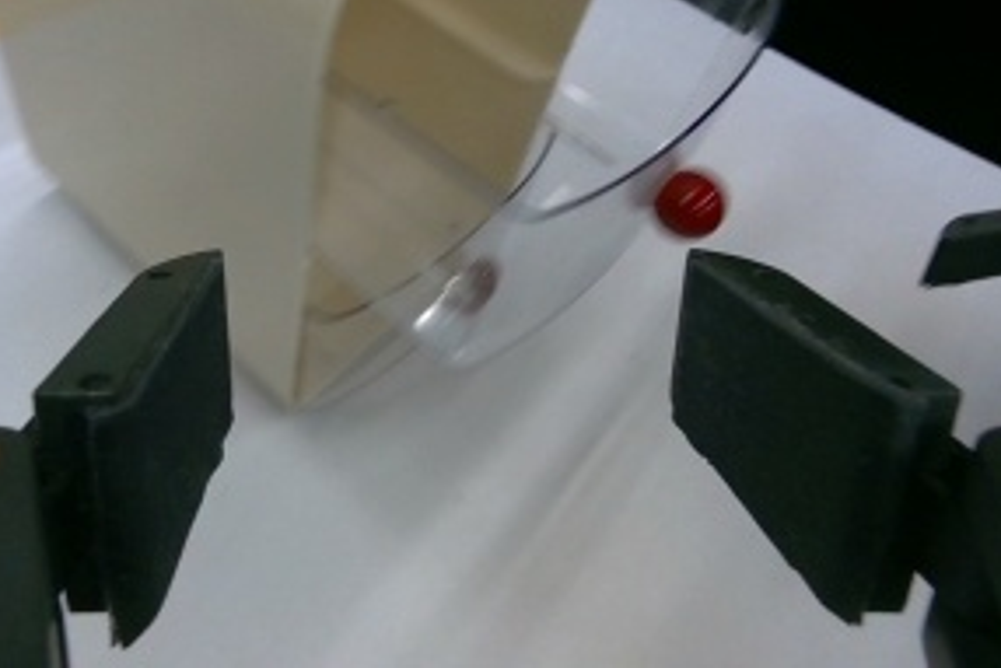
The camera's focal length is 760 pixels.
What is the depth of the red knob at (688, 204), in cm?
17.4
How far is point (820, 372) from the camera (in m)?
0.07
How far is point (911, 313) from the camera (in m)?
0.36
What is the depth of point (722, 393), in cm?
9.1
